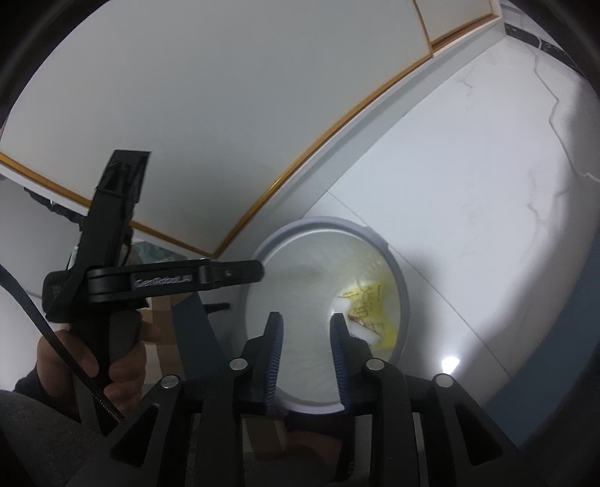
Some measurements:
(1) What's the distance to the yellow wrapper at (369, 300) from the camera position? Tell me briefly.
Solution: 383 mm or so.
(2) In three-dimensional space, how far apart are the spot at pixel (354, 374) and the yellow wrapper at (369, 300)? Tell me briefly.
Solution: Estimated: 321 mm.
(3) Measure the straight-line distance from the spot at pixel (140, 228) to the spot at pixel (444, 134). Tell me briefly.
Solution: Approximately 677 mm.
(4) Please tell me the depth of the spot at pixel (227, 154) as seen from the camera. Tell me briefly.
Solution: 344 mm from the camera.
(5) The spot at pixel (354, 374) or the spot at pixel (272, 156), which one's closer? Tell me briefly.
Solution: The spot at pixel (354, 374) sits closer.
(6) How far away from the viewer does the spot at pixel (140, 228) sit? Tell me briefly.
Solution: Somewhere near 332 mm.
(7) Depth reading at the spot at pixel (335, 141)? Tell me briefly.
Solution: The spot at pixel (335, 141) sits about 433 mm away.
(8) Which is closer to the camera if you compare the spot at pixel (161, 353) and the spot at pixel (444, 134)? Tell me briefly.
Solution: The spot at pixel (161, 353), I think.
